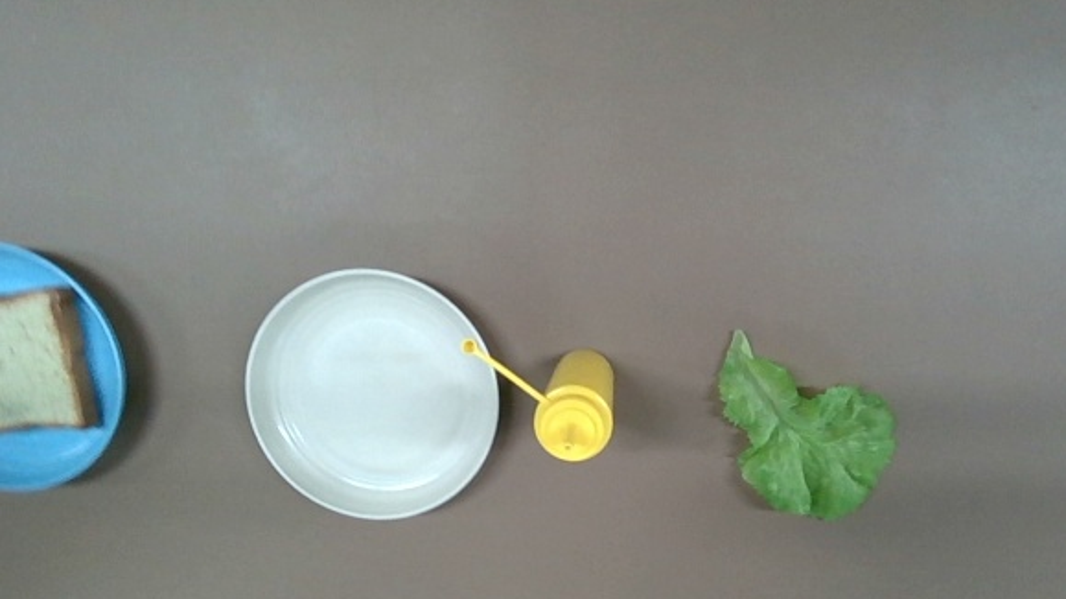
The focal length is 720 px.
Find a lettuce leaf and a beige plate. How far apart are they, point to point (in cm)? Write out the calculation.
Lettuce leaf: pixel (809, 443), depth ≈ 55.8 cm
Beige plate: pixel (372, 395), depth ≈ 57.1 cm
Offset in the image plane ≈ 34.8 cm
Depth offset = 57.1 - 55.8 = 1.3 cm
Straight-line distance = sqrt(offset in the image plane^2 + depth offset^2) = sqrt(34.8^2 + 1.3^2) = 34.8 cm
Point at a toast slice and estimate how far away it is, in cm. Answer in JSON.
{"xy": [37, 362], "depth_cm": 55.1}
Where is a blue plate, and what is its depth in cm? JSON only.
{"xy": [74, 446], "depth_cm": 57.7}
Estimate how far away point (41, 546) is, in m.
0.611
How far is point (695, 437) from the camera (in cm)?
57.4
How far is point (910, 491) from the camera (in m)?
0.577
